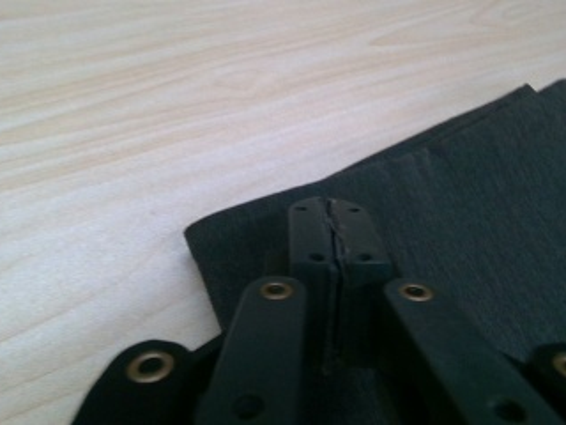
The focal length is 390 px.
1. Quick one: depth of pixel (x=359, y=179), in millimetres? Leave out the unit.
149
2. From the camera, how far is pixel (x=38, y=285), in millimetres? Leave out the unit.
120
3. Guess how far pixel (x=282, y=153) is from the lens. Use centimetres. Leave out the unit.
15.8
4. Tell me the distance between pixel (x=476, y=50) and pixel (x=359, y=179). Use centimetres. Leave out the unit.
12.7
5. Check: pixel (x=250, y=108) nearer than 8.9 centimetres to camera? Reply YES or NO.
NO
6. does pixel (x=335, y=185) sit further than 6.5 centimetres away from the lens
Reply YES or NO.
YES
